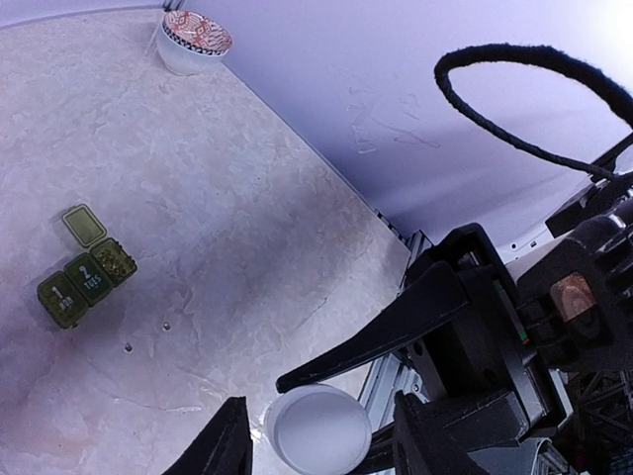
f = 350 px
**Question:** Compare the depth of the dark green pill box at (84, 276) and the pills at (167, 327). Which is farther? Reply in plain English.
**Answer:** As for the dark green pill box at (84, 276) and the pills at (167, 327), the farther away is the pills.

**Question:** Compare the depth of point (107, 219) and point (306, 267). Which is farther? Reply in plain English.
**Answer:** As for point (107, 219) and point (306, 267), the farther away is point (306, 267).

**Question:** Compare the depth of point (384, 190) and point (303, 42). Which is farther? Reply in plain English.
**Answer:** As for point (384, 190) and point (303, 42), the farther away is point (384, 190).

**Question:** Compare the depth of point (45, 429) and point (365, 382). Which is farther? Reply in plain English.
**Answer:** As for point (45, 429) and point (365, 382), the farther away is point (365, 382).

